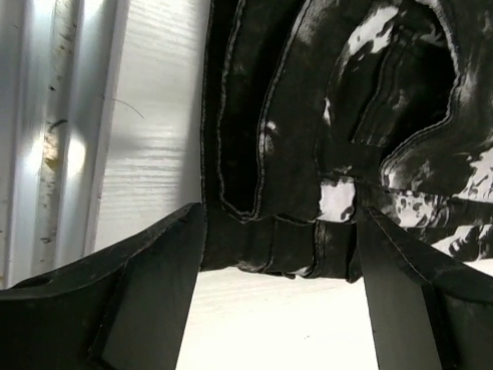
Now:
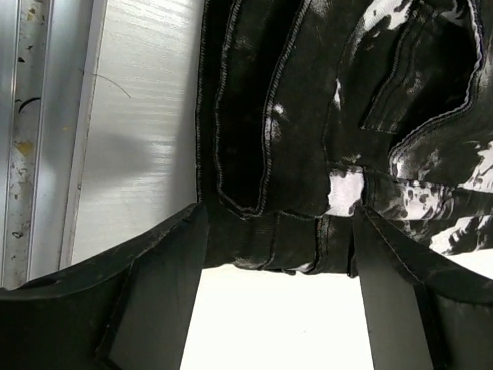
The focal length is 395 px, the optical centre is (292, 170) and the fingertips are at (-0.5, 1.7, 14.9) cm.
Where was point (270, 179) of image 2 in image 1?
[264, 186]
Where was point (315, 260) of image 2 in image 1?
[313, 264]
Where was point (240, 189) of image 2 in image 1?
[239, 196]
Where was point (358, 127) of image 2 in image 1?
[348, 141]
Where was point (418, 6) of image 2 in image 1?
[398, 31]
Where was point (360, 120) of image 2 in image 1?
[349, 134]
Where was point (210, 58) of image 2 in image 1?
[212, 83]
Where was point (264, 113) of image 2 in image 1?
[258, 129]
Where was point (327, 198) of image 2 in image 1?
[318, 204]
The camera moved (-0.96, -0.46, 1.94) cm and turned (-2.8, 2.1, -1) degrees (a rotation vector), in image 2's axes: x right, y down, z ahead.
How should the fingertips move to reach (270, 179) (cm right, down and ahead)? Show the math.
In image 1: (264, 186)
Lens distortion: small
Without the rotation = (264, 186) rotated by (2.8, -2.1, 1) degrees = (249, 166)
Disparity in x = 249 − 270 = -21 px
Pixels from centre = 249 − 292 = -43 px
Depth = (focal length × move right − pixels from centre × move ahead) / disparity = (395 × (-0.96) − (-43) × 1.94) / (-21) = (-379.2 − (-83.42)) / (-21) = -295.78 / (-21) = 14.1 cm
Right of the camera = (x − centre x) × depth / focal length = (270 − 292) × 14.1 / 395 = -0.8 cm
Down from the camera = (y − centre y) × depth / focal length = (179 − 170) × 14.1 / 395 = 0.3 cm
From the fingertips = (right, down, depth) − fingertips = (-0.8, 0.3, 14.1) − (-0.5, 1.7, 14.9) = (-0.3, -1.4, -0.8) cm
If I closed now, would that point be between the fingertips? maybe
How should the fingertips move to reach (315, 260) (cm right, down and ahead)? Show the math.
In image 1: (313, 264)
Lens distortion: small
Without the rotation = (313, 264) rotated by (2.8, -2.1, 1) degrees = (297, 244)
Disparity in x = 297 − 315 = -18 px
Pixels from centre = 297 − 292 = 5 px
Depth = (focal length × move right − pixels from centre × move ahead) / disparity = (395 × (-0.96) − 5 × 1.94) / (-18) = (-379.2 − 9.7) / (-18) = -388.9 / (-18) = 21.6 cm
Right of the camera = (x − centre x) × depth / focal length = (315 − 292) × 21.6 / 395 = 1.3 cm
Down from the camera = (y − centre y) × depth / focal length = (260 − 170) × 21.6 / 395 = 4.9 cm
From the fingertips = (right, down, depth) − fingertips = (1.3, 4.9, 21.6) − (-0.5, 1.7, 14.9) = (1.8, 3.2, 6.7) cm
If I closed now, would that point be between the fingertips? no
